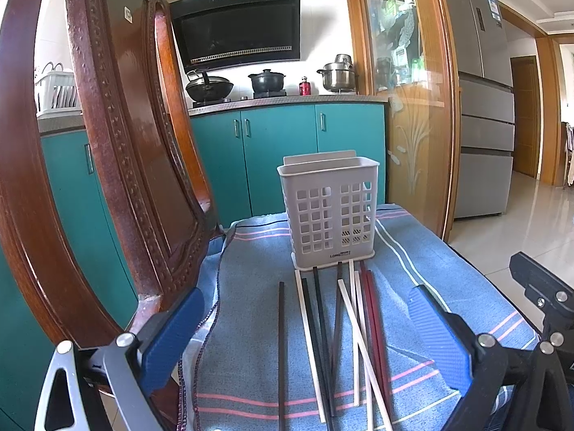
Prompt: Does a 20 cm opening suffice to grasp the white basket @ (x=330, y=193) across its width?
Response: Yes.

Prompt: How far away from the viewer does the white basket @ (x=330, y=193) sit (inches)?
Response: 13.5 in.

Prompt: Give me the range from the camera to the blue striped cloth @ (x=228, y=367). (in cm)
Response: Around 20.3 cm.

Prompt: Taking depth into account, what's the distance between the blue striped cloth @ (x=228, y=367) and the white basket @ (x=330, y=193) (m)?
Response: Around 0.252 m.

